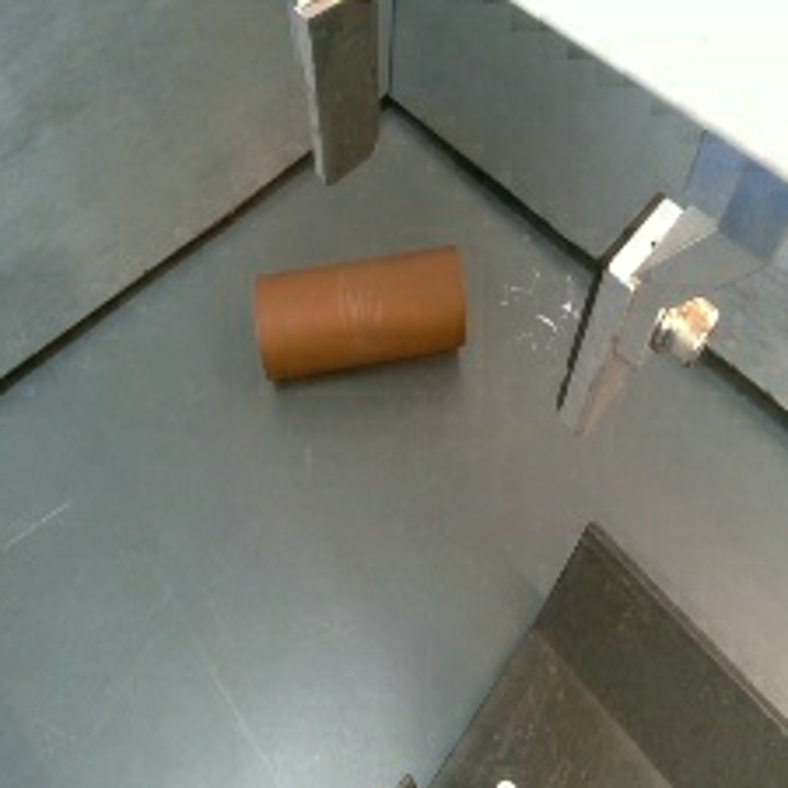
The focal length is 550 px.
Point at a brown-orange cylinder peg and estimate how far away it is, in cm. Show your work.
Position in the image: (358, 316)
Endpoints: (258, 331), (462, 297)
Span in the image = √((462 − 258)² + (331 − 297)²) = 207 px
Actual span ≈ 9.7 cm
Depth = focal length × actual span ÷ span in the image = 550 × 9.7 ÷ 207 = 25.8 cm
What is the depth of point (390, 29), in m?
0.384
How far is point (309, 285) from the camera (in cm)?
26.2
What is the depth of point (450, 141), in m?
0.363
